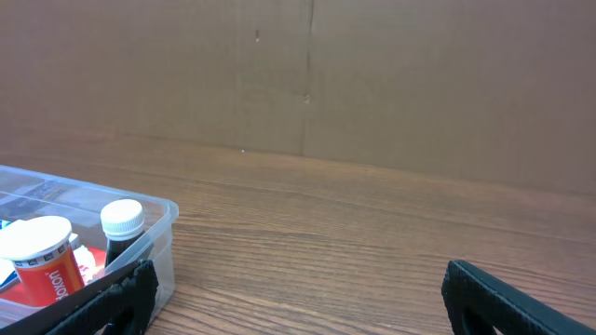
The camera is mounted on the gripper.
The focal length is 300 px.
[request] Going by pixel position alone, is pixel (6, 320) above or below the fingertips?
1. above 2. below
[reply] 2
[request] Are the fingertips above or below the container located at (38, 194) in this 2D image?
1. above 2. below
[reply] 2
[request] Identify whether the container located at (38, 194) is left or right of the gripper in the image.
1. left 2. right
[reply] 1
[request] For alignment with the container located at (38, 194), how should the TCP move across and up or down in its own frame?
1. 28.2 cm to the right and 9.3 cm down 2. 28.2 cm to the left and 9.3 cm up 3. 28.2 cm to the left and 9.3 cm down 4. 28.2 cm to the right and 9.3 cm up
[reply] 3
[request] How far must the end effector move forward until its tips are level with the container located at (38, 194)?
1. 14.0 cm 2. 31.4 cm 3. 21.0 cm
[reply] 3
